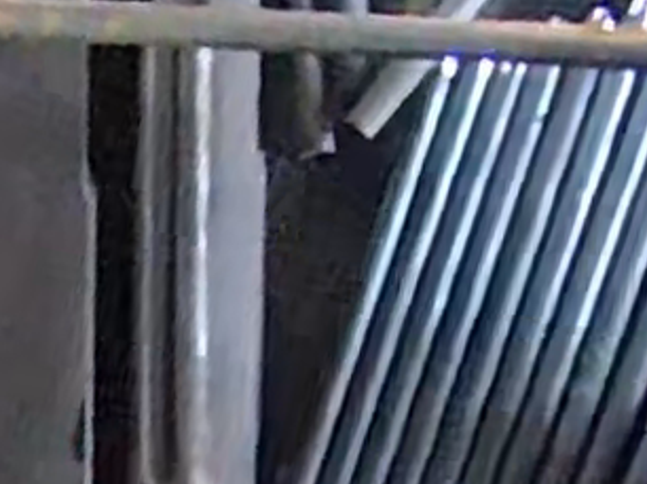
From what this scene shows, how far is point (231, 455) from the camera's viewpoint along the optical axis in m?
0.504

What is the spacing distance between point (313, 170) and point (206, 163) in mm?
65

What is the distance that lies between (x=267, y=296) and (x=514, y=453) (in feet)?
0.357

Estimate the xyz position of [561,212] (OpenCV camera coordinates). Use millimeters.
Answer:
(87, -11, 517)

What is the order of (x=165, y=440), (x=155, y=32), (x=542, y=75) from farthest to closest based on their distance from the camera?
(x=542, y=75), (x=165, y=440), (x=155, y=32)

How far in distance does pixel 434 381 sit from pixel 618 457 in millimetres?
71

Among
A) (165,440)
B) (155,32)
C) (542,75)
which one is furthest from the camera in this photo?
(542,75)

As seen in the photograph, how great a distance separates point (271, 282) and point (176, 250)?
0.225 feet

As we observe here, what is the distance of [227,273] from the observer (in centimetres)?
50.5

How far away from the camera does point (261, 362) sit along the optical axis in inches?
20.79

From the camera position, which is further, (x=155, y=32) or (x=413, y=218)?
(x=413, y=218)

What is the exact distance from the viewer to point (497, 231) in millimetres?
519

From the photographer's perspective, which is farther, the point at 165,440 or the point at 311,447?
the point at 311,447

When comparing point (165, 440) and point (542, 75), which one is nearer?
point (165, 440)

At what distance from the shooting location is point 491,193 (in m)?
0.519

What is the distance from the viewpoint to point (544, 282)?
20.32 inches

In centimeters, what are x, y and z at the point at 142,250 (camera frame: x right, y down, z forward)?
(-6.1, 0.3, 47.4)

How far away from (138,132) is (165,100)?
0.014 m

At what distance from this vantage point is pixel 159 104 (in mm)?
473

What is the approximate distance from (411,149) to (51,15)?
0.522 feet

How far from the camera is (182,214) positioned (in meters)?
0.473

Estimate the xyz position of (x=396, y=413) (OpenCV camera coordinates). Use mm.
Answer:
(27, 63, 520)

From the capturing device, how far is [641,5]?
516mm
